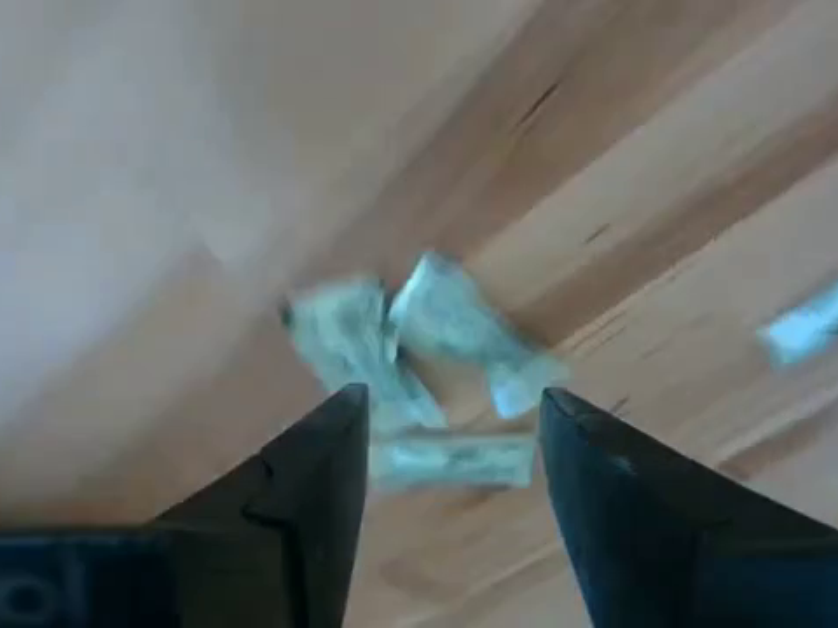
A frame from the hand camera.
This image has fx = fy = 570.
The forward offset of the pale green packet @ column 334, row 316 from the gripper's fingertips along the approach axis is 7.0 centimetres.
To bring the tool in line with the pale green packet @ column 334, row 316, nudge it left.
